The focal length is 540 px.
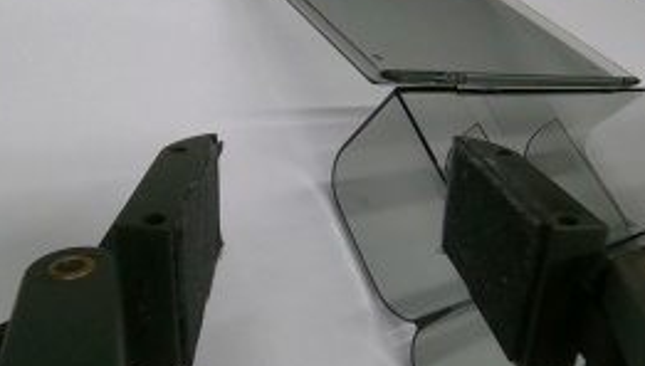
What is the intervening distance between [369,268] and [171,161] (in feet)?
0.34

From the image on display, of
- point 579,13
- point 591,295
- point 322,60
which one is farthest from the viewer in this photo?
point 579,13

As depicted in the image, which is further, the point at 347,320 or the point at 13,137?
the point at 347,320

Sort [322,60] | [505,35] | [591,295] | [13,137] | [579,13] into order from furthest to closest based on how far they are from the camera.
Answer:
[579,13]
[505,35]
[322,60]
[13,137]
[591,295]

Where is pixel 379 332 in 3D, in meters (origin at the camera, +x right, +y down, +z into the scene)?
(0.017, 0.046, 0.166)

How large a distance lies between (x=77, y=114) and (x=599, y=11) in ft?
1.42

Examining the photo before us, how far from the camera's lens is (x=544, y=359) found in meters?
0.07

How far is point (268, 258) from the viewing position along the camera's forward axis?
0.521 ft

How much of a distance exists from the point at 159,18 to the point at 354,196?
0.09 metres

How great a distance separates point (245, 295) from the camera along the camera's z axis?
14.9cm

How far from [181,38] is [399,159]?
0.09 m

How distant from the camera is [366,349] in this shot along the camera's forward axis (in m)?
0.16

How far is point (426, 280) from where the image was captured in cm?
15.4

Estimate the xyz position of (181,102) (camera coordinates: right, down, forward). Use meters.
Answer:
(-0.046, -0.026, 0.171)

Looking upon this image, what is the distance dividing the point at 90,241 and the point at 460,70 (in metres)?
0.13

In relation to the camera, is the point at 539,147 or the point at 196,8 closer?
the point at 196,8

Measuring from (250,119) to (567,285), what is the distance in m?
0.13

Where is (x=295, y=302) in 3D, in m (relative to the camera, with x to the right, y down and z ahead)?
(-0.008, 0.035, 0.156)

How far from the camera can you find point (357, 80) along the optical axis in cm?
22.6

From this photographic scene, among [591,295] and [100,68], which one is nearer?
[591,295]

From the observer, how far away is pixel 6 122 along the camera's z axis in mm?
137

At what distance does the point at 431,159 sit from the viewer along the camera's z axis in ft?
0.48

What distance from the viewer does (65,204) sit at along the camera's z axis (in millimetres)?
135
